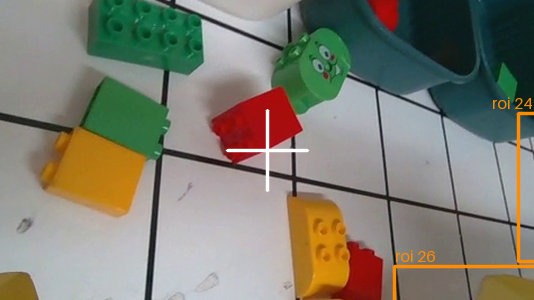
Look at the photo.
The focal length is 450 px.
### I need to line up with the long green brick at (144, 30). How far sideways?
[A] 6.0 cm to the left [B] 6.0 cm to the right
A

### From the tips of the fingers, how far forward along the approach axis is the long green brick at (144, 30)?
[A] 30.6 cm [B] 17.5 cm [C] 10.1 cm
B

